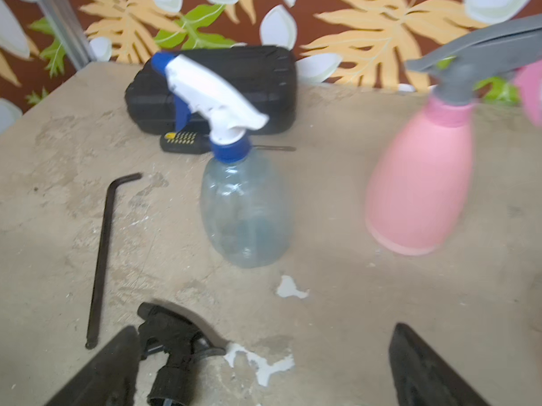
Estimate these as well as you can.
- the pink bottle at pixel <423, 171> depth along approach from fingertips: 15.0 cm
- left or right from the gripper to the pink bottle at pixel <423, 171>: right
